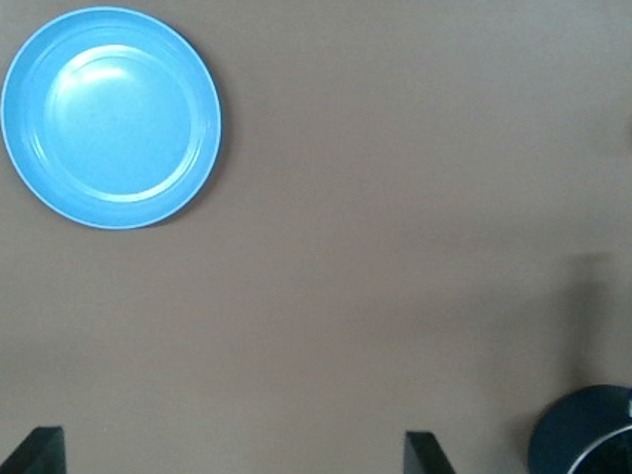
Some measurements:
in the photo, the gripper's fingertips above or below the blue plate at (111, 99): Below.
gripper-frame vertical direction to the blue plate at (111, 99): Up.
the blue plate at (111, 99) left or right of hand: Left.
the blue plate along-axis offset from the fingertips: 15.6 inches.
